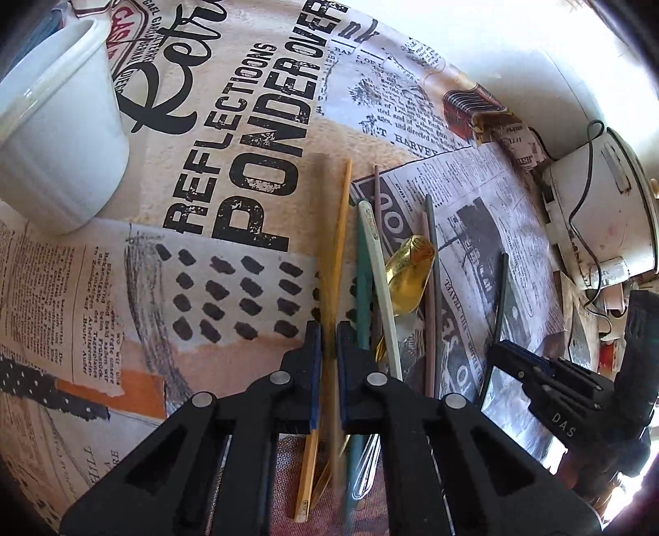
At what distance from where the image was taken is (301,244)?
13.6 centimetres

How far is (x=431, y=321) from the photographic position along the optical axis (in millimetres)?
153

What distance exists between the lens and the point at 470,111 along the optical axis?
0.915 ft

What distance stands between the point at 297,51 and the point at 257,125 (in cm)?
12.7

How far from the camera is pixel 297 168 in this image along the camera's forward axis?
0.483ft

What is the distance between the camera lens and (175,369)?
9.6 cm

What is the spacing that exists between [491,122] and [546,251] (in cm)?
20.7

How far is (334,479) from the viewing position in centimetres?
10.4

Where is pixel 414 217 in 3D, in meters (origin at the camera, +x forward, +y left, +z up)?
(0.173, -0.061, 0.034)

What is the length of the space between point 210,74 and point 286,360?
210mm

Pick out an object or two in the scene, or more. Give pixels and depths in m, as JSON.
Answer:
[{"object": "brown chopstick", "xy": [325, 231], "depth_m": 0.143}]

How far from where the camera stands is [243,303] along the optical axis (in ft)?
0.385

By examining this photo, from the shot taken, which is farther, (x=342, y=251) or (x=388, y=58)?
(x=388, y=58)

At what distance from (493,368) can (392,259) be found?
139 mm

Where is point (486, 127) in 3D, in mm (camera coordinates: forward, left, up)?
(291, -239, 212)

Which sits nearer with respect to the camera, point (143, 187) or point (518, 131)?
point (143, 187)

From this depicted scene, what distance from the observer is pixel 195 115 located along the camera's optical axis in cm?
13.0

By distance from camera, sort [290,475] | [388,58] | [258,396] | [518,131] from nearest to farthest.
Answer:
[258,396] < [290,475] < [388,58] < [518,131]
